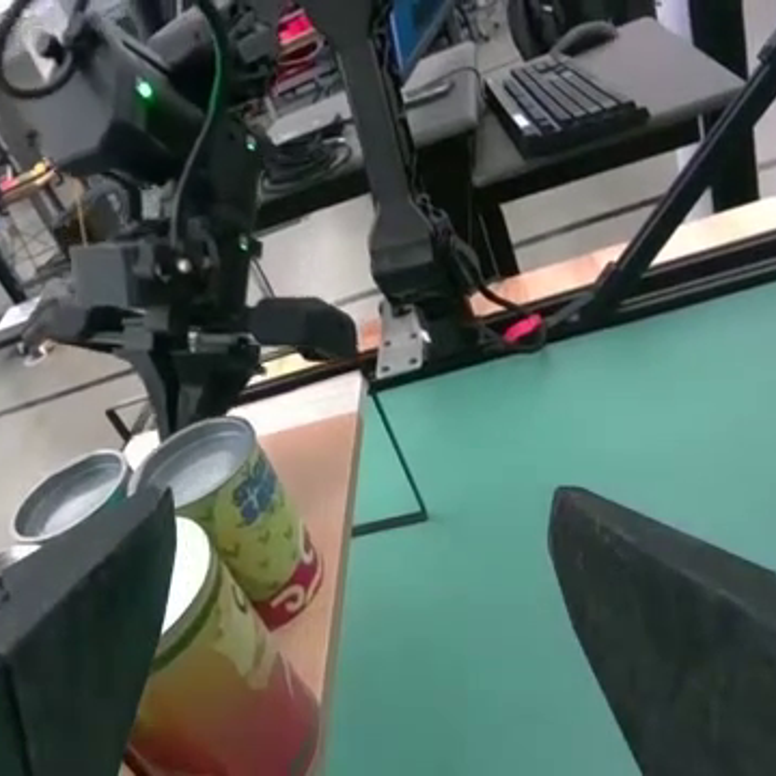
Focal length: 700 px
<question>By how much should the gripper move forward to bring its tips level with the can located at (212, 464)? Tell me briefly.</question>
<answer>20.1 cm forward.</answer>
<question>My fingers vs the can located at (212, 464): how far apart, left to right? Tell me briefly.</question>
<answer>It comes to 5.3 cm to the left.</answer>
